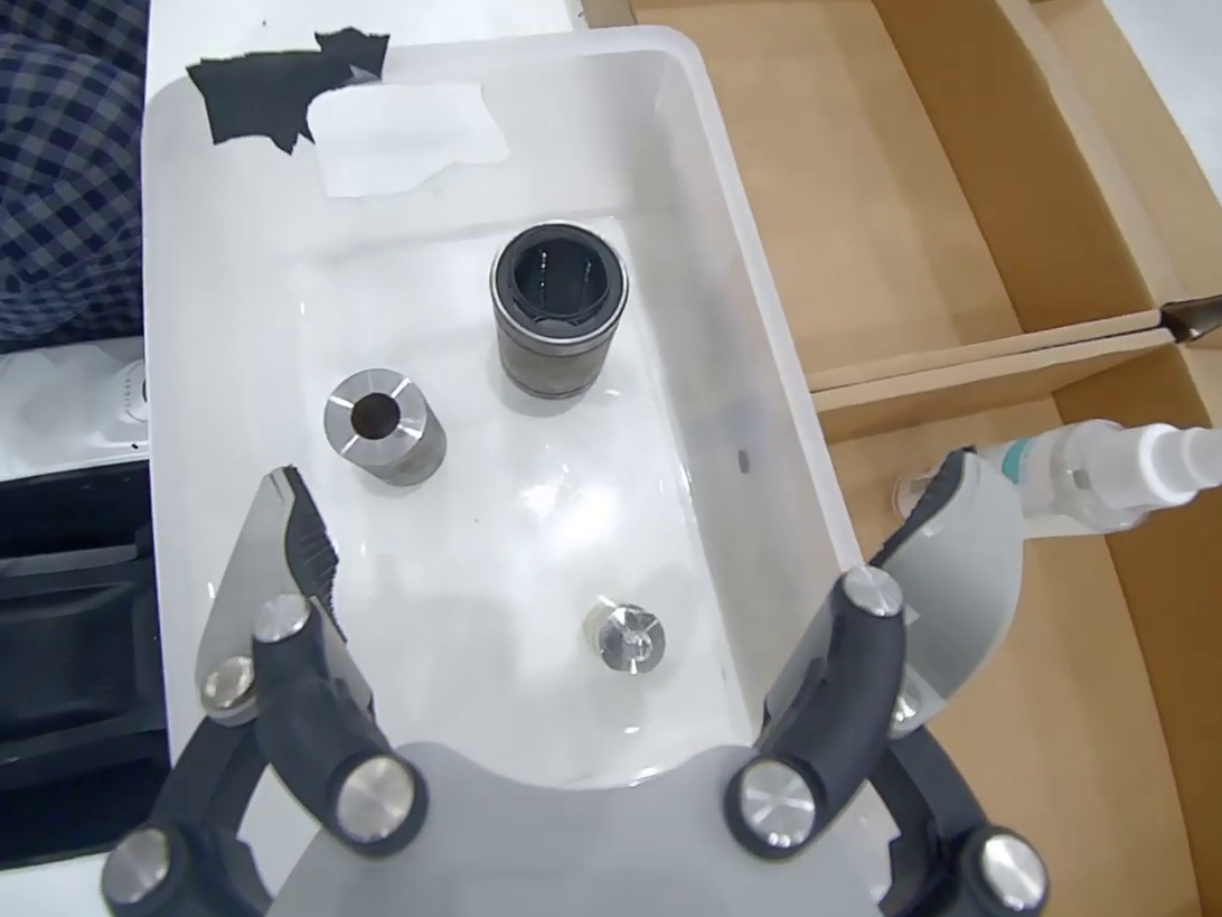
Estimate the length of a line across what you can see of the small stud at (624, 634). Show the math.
Physical size ≈ 2.5 cm
Opposite edges: (616, 671), (632, 603)
Size in pixels = √((632 − 616)² + (671 − 603)²) = 70 px
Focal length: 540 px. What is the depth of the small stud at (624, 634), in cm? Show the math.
Distance from the camera = focal length × physical size / size in pixels = 540 × 2.5 / 70 = 19.3 cm
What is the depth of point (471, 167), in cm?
23.6
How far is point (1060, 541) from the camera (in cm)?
26.5
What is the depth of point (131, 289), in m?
0.455
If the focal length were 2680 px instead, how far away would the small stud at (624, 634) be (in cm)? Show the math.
Distance from the camera = focal length × physical size / size in pixels = 2680 × 2.5 / 70 = 95.7 cm
